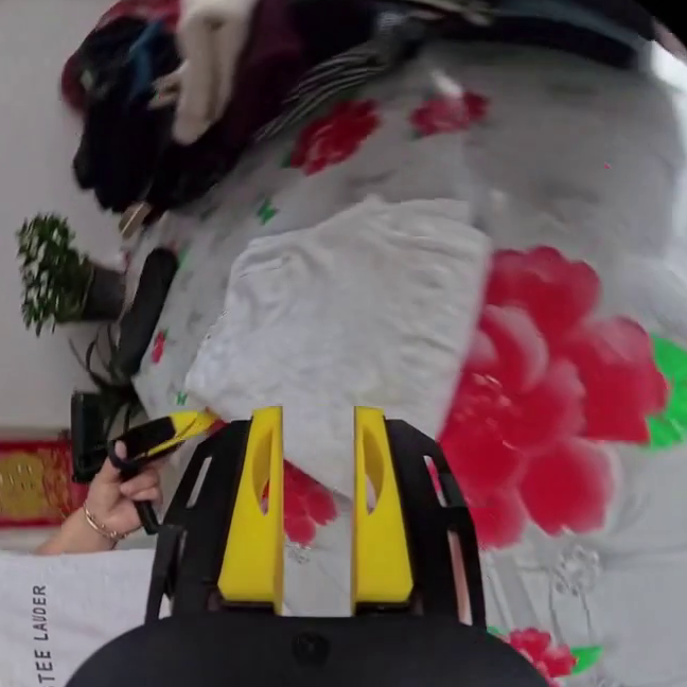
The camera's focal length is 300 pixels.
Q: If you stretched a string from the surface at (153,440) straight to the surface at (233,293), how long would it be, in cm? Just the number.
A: 17.4
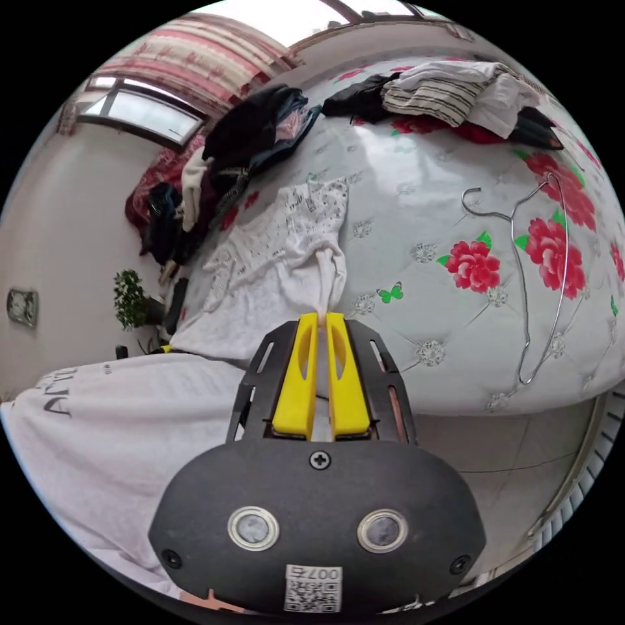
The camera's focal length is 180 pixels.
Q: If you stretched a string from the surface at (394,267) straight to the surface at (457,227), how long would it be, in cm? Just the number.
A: 12.4
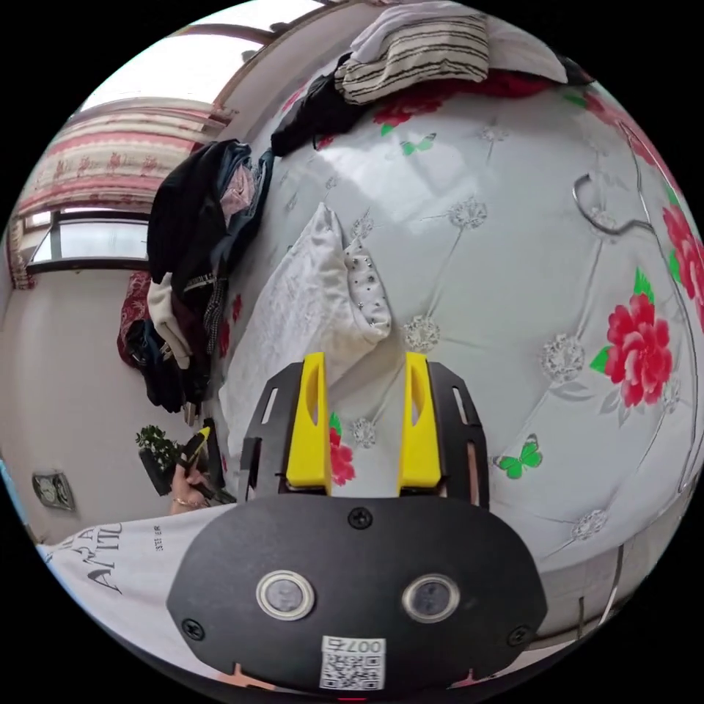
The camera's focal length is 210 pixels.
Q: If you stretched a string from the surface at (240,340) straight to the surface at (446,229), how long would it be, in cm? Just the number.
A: 51.1
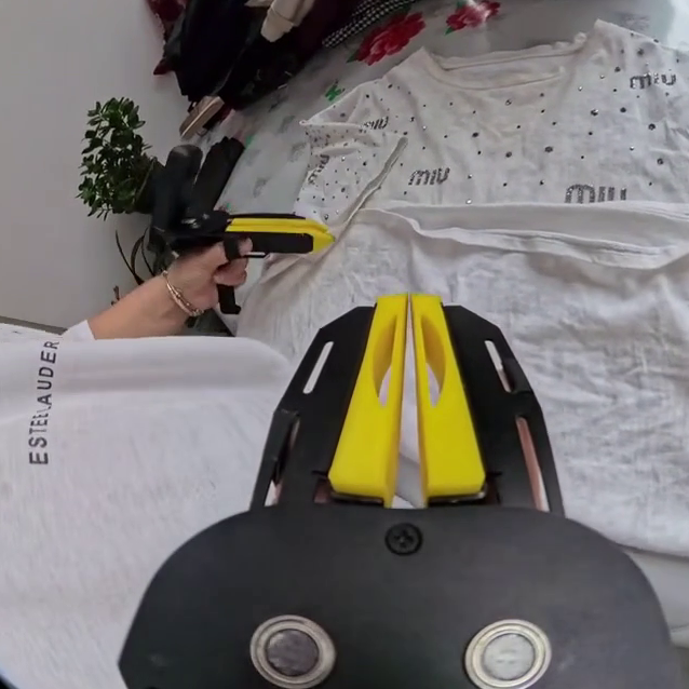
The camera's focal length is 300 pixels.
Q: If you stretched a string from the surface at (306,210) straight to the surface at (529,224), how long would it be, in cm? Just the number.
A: 29.9
